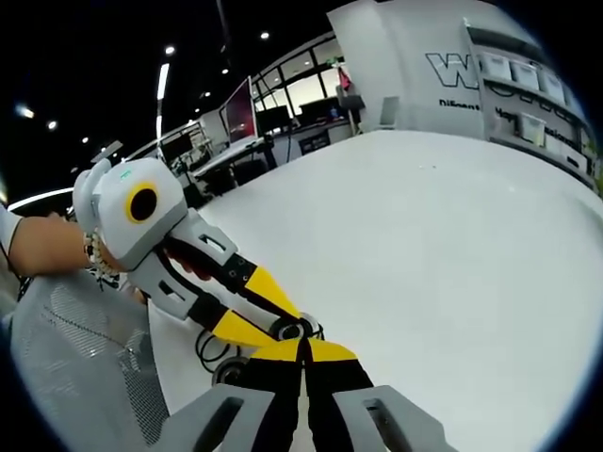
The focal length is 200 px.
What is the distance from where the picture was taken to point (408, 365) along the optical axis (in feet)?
0.35

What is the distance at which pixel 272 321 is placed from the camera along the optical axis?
17.0 cm

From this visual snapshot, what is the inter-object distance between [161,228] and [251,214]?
261mm

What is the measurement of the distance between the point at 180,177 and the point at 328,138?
2.77m

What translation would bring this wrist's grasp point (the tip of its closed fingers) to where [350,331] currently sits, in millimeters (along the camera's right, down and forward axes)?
(32, 10, 18)

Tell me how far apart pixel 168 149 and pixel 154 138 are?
2.08 metres

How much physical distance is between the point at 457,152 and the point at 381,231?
503mm

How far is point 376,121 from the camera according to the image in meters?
1.96

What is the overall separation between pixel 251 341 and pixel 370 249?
6.18 inches

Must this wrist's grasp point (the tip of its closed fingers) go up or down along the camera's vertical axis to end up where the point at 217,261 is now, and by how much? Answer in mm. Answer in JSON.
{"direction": "up", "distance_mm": 46}

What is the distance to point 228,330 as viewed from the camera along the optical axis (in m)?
0.12

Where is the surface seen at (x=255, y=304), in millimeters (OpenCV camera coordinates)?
(-38, 51, 151)

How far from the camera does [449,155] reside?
416 mm

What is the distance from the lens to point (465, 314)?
4.53 inches

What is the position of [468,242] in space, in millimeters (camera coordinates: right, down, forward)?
(190, 2, 173)

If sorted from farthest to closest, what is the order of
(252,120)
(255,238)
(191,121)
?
(191,121), (252,120), (255,238)

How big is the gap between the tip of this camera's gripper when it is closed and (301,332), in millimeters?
11

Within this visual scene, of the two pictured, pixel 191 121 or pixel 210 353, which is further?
pixel 191 121

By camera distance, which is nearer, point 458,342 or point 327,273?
point 458,342

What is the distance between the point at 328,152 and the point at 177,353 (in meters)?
0.72

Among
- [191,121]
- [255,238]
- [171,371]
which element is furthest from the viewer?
[191,121]

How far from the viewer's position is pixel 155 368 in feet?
0.46

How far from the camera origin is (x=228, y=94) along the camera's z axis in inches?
148.30

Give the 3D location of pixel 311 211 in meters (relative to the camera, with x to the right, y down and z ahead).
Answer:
(0.012, -0.048, 0.322)

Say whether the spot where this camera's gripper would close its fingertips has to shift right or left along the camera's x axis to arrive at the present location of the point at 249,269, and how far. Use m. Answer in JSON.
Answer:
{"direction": "left", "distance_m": 0.045}

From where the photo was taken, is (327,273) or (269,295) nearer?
(269,295)

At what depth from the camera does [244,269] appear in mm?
144
